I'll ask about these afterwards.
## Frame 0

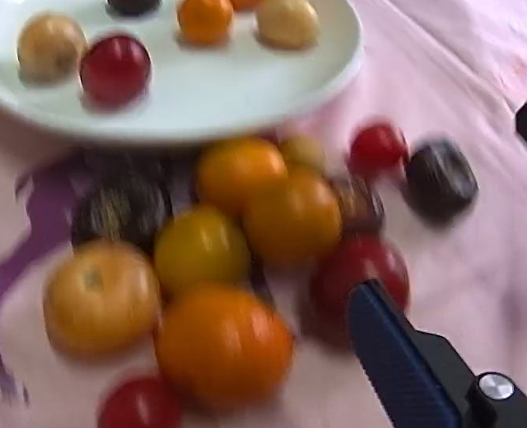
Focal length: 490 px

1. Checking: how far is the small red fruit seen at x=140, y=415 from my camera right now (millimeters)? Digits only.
140
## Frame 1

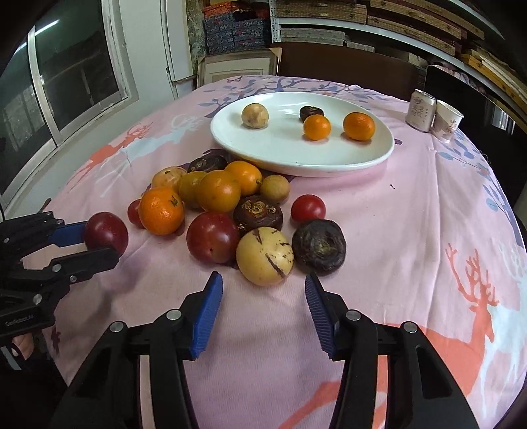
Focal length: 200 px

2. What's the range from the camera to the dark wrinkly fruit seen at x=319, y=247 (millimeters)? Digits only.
139
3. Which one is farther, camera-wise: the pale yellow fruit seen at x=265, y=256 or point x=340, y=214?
point x=340, y=214
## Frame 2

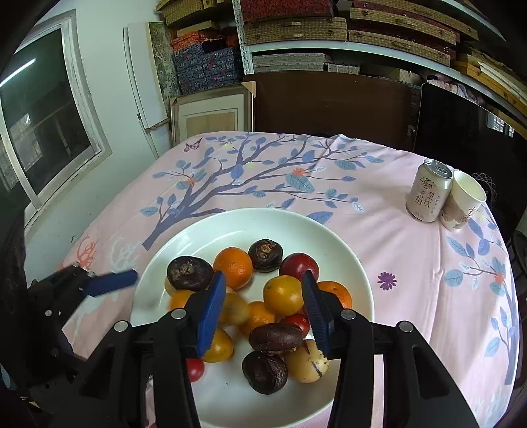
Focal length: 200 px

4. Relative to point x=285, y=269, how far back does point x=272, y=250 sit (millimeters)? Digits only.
31
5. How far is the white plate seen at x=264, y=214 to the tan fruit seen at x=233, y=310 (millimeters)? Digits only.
135
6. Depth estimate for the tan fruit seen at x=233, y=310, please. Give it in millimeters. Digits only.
162
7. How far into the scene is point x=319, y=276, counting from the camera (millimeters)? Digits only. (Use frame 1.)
145
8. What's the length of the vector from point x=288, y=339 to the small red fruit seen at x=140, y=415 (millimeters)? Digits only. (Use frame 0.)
52
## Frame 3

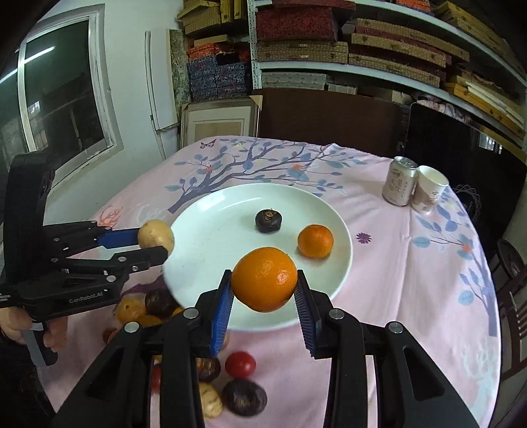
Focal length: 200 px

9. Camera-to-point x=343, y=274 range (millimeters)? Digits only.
214
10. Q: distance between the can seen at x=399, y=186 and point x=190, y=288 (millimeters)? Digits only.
400
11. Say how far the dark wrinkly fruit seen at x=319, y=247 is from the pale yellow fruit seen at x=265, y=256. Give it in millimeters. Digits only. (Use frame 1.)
40
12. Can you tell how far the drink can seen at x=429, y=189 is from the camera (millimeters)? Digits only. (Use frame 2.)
223
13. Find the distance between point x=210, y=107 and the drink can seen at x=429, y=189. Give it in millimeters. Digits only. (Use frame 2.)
1206
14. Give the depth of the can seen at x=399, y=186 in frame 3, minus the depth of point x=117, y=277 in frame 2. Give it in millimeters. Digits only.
179
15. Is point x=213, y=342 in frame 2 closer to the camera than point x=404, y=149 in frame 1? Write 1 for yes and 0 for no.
1
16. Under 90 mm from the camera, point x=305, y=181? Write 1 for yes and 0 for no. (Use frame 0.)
0
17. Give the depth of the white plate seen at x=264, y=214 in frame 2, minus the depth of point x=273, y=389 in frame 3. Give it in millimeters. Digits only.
111
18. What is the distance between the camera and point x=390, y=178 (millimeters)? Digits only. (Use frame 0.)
252
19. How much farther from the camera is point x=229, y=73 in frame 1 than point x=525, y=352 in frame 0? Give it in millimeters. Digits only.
895
